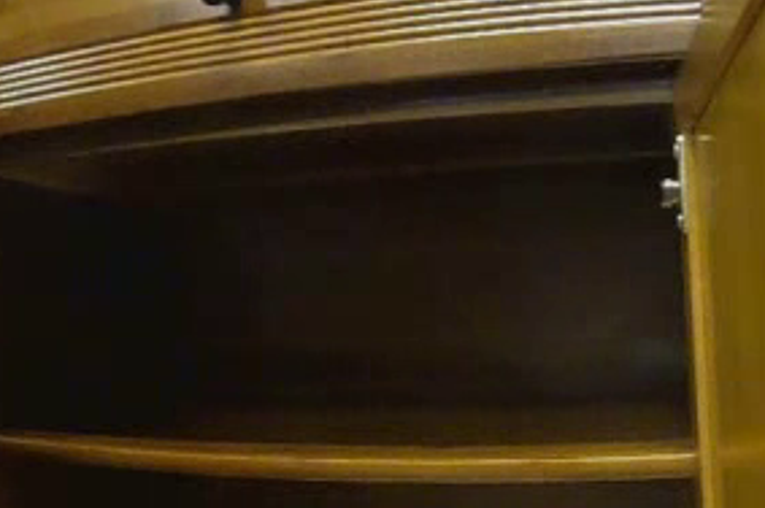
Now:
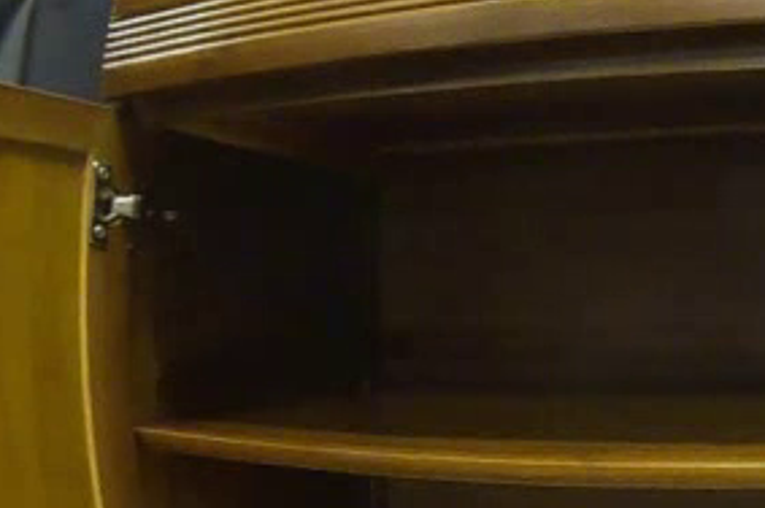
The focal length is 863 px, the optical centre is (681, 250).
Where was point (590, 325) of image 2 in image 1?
[371, 343]
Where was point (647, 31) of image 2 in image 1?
[330, 88]
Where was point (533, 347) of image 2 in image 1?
[323, 364]
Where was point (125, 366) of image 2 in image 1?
out of view
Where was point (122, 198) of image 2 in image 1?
out of view
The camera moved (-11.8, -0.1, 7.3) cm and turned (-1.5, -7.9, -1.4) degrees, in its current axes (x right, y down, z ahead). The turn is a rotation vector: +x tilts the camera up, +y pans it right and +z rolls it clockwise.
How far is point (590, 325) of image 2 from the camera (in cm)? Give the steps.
Same point in image 1: (371, 343)
Lens distortion: too large to triangulate
Depth by eye: about 83.0 cm
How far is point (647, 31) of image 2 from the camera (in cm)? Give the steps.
Same point in image 1: (330, 88)
Lens distortion: too large to triangulate
Depth by eye: about 41.1 cm
